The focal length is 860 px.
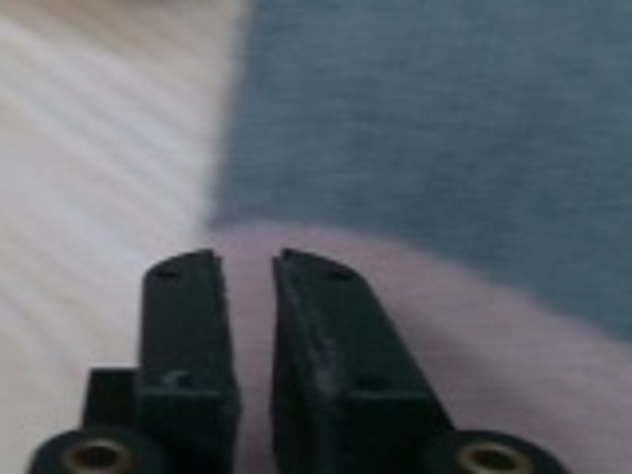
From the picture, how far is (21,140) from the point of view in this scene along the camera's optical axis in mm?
160

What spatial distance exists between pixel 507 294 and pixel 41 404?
0.081m

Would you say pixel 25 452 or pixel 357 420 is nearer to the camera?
pixel 357 420

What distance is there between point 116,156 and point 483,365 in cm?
7.5

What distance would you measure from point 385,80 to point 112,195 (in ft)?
0.181

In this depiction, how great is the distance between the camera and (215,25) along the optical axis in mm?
175

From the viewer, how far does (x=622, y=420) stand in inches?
5.71

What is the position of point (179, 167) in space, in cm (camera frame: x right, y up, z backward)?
(-2.6, 1.3, -16.0)

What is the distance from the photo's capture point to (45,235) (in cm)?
15.2

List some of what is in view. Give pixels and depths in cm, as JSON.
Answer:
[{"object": "mitten", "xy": [511, 37], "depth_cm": 17.2}]

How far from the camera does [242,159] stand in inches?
6.33

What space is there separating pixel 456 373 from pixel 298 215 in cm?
3.8

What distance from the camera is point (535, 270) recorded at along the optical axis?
0.155m

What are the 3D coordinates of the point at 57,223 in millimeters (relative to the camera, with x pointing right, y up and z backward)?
(-48, 3, -153)

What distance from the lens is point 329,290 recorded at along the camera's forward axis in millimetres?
97

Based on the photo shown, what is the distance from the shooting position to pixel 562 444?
0.469 ft

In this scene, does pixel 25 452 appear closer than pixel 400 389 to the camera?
No
